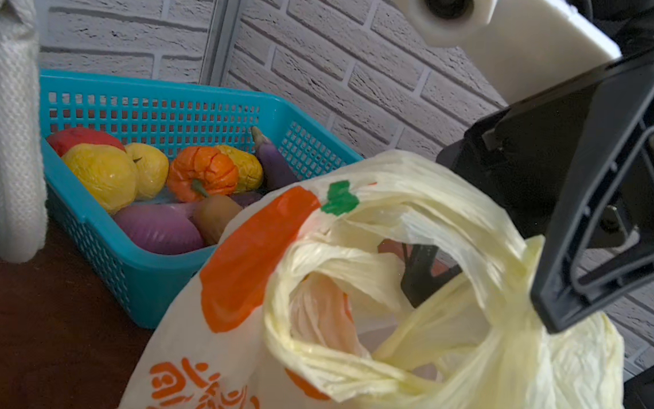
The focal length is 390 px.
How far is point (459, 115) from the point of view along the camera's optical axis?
61.9 centimetres

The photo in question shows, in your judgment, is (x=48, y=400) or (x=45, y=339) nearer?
(x=48, y=400)

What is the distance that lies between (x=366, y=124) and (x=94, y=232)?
491mm

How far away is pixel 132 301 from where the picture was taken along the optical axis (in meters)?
0.327

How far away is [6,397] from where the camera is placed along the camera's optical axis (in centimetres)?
27.8

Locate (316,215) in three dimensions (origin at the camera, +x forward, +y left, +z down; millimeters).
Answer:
(136, 3, 4)

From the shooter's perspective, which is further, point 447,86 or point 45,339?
point 447,86

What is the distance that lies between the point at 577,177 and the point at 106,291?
0.381 meters

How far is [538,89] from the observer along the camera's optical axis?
0.504 ft

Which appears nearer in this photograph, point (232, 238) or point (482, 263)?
point (482, 263)

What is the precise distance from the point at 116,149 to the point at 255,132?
216mm

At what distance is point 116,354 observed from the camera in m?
0.324

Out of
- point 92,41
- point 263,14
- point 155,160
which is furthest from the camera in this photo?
point 263,14

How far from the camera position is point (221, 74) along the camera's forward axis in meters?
0.798

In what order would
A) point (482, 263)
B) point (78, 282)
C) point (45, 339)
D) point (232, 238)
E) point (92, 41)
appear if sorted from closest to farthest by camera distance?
point (482, 263) < point (232, 238) < point (45, 339) < point (78, 282) < point (92, 41)

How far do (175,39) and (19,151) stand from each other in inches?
22.92

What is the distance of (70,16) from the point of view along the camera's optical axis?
1.846 feet

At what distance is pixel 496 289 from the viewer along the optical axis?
0.403 feet

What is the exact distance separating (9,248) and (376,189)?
0.197m

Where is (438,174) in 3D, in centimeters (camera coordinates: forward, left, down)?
(13.4, -4.0, -1.0)

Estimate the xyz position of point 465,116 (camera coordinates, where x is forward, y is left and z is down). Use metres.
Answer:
(0.615, -0.230, -0.132)

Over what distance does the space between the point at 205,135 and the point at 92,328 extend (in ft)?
0.924

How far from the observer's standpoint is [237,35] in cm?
77.1
